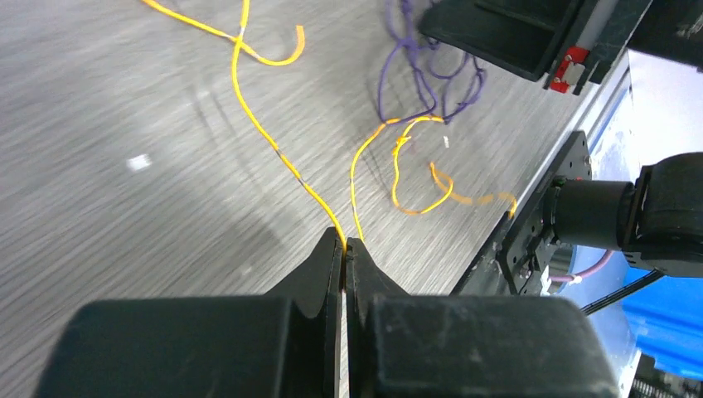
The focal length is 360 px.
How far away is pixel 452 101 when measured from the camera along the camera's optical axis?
248 millimetres

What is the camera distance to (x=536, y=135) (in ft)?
1.099

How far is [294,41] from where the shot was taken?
16.7 centimetres

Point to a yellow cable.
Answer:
(266, 136)

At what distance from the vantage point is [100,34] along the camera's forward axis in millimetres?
120

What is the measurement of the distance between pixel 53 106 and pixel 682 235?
357 mm

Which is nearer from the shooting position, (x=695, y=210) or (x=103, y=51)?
(x=103, y=51)

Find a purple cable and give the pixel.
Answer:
[433, 99]

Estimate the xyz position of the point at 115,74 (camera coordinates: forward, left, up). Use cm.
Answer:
(12.4, 8.2, 4.4)

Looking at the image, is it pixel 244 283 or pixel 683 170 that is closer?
pixel 244 283

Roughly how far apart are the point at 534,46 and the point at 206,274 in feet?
0.620

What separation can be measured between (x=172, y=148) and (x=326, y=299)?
9.6cm

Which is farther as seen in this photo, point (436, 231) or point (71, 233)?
point (436, 231)

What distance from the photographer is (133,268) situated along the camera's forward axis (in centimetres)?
13.2

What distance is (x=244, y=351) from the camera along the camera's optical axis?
31 millimetres

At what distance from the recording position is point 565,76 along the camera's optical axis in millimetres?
162

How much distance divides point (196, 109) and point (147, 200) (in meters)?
0.040

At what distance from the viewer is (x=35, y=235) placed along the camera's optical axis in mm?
113

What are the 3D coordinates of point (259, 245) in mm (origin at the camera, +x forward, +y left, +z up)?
(164, 42, -21)
